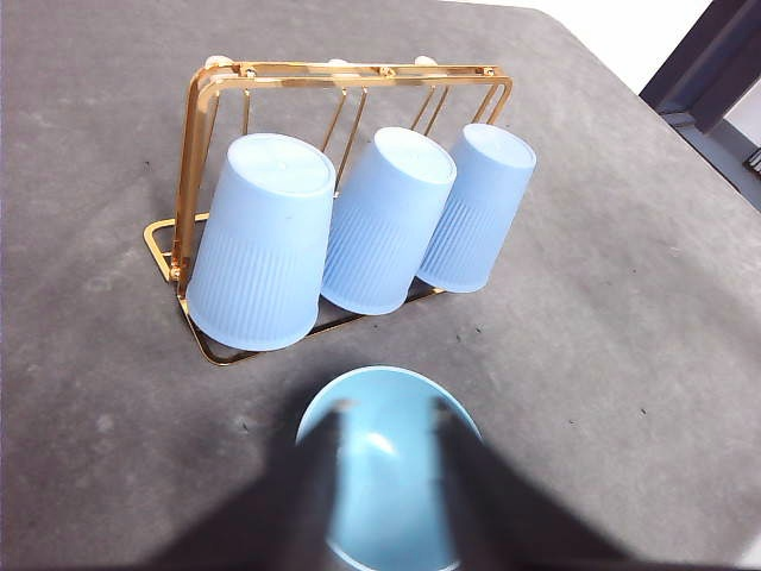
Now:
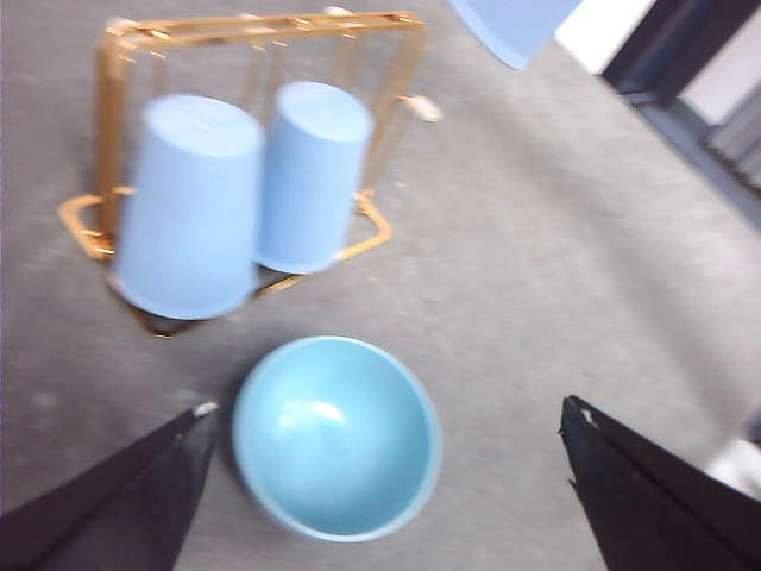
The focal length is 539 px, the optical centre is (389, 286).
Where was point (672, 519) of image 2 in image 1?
on the gripper
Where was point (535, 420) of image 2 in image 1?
[587, 457]
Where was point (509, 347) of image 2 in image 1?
[559, 379]
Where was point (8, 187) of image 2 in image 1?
[74, 209]
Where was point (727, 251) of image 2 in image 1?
out of view
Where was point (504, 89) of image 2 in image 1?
[550, 113]
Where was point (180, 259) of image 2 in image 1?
[245, 289]
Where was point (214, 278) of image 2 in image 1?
[277, 308]
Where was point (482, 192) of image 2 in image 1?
[529, 217]
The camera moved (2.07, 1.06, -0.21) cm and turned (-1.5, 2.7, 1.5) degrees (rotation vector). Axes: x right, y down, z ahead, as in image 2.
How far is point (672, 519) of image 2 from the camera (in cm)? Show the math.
In image 1: it moves with the camera, so can't triangulate
Estimated depth ~ 8.1 cm
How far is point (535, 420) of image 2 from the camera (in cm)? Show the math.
In image 1: (587, 457)
Lens distortion: small
With the camera's turn undone = (587, 457) rotated by (1.5, -2.7, -1.5) degrees = (561, 434)
Shift in x = 561 - 535 = 26 px
Pixels from centre = 561 - 389 = 172 px
Depth = (focal length * move right - pixels from centre * move ahead) / shift = (539 * 2.07 - 172 * (-0.21)) / 26 = (1115.73 - (-36.12)) / 26 = 1151.85 / 26 = 44.3 cm
